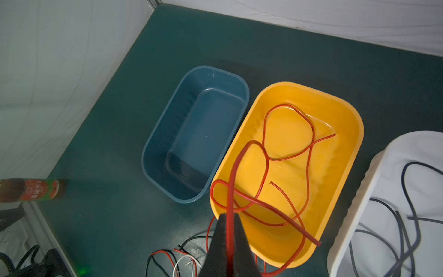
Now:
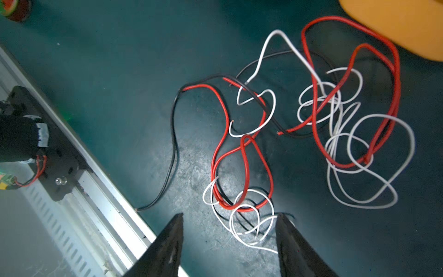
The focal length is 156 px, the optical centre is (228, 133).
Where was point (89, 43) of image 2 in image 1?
[99, 215]
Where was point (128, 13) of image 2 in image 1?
[122, 196]
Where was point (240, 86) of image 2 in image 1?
[184, 253]
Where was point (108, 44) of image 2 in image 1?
[110, 217]
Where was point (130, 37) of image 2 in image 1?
[123, 212]
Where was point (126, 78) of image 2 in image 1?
[119, 243]
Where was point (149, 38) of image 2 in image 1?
[134, 214]
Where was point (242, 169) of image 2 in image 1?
out of view
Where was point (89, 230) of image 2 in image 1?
out of view
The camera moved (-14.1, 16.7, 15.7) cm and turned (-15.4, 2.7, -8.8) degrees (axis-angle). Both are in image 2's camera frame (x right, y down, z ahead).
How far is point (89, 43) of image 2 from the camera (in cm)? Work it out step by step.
Match in image 1: (99, 215)
Lens distortion: small, but non-square pixels can throw off triangulation
Depth by eye ≈ 24.7 cm
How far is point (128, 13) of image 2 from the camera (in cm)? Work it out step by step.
Match in image 1: (122, 196)
Lens distortion: small, but non-square pixels can throw off triangulation
Depth by eye ≈ 23.4 cm
